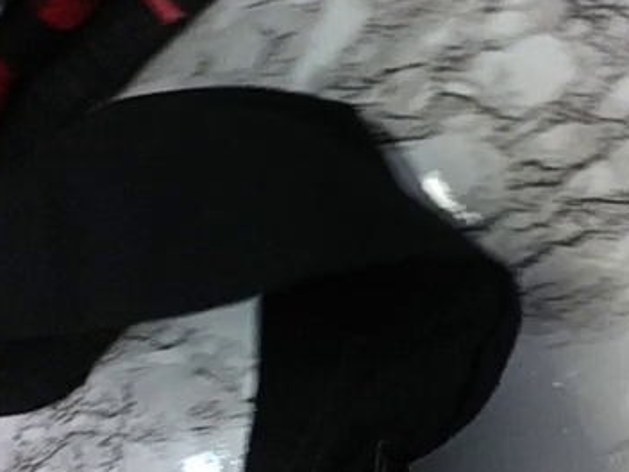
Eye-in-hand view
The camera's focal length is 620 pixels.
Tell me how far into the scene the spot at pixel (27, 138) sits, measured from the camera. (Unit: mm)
246 millimeters.
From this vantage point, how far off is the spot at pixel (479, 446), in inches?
6.2 inches.
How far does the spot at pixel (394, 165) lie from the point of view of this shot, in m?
0.183 meters.
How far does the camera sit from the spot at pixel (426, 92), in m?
0.182 meters.
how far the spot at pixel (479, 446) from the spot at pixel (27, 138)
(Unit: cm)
21.5 centimeters.
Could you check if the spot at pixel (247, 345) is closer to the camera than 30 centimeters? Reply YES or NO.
YES.
